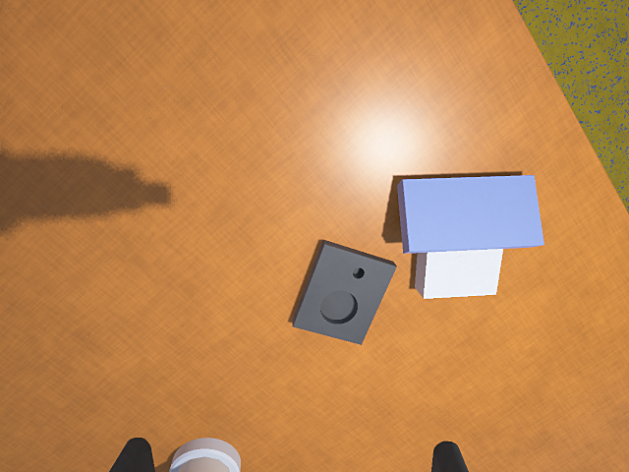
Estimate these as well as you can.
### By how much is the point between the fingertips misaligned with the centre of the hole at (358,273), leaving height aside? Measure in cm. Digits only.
11.0

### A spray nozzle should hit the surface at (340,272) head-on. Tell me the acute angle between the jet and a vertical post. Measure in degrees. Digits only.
0

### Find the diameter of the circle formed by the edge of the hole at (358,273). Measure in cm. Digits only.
1.3

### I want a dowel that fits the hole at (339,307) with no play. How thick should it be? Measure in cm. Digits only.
4.3

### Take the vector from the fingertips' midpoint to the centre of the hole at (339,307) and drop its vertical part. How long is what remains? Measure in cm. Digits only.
13.2

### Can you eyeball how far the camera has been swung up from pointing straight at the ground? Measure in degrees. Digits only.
19

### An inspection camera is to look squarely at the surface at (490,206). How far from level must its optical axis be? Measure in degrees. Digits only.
62

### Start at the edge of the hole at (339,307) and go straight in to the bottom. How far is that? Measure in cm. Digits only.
1.0

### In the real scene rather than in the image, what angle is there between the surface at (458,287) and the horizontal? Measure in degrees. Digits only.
0

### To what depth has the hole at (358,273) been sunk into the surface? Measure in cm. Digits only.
1.3

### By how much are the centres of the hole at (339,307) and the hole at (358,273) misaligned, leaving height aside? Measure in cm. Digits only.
4.7

